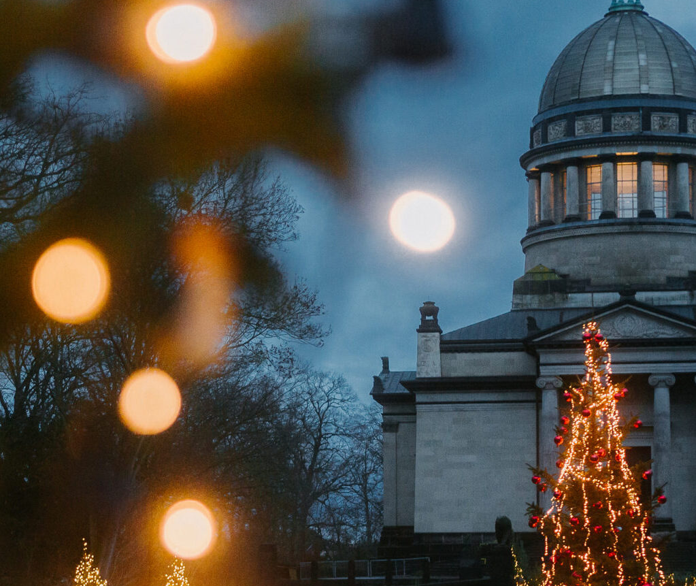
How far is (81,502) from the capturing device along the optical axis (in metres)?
4.34

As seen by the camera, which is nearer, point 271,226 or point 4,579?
point 271,226

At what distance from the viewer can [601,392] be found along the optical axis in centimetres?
1854

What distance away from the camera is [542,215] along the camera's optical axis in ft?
216

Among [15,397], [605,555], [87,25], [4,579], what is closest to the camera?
[87,25]

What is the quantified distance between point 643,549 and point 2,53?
57.2ft

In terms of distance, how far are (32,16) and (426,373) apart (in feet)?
185

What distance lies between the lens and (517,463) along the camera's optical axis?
56267 millimetres

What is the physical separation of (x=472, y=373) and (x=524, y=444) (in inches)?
144

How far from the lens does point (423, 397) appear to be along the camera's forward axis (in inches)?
2265

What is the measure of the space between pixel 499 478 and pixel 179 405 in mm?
55404

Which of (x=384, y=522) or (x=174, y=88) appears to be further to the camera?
(x=384, y=522)

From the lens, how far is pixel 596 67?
213ft

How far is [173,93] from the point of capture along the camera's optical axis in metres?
1.18

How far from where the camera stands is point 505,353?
5779cm

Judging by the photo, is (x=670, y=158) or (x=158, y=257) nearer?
(x=158, y=257)

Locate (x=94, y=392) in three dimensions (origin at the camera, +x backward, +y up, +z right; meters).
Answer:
(-1.72, -0.12, -0.29)

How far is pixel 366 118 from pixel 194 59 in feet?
0.50

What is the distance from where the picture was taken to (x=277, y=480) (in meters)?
40.9

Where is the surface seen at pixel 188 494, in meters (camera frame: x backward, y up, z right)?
(-34.30, -4.74, -3.73)

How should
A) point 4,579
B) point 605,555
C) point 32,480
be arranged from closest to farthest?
point 32,480
point 4,579
point 605,555

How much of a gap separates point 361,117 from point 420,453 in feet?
184

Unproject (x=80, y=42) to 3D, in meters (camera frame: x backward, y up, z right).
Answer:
(-1.13, 0.19, -0.20)
